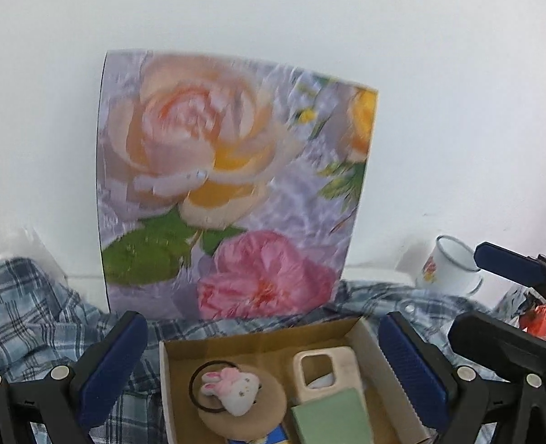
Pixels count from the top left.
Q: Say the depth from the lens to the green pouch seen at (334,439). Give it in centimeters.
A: 19.7 cm or so.
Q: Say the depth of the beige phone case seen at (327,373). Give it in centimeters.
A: 26.1 cm or so.
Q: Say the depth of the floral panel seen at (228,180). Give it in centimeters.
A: 27.5 cm or so.
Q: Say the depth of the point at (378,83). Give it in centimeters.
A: 31.1 cm or so.
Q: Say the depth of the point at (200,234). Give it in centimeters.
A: 28.5 cm or so.
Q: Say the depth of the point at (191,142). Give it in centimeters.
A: 25.1 cm or so.
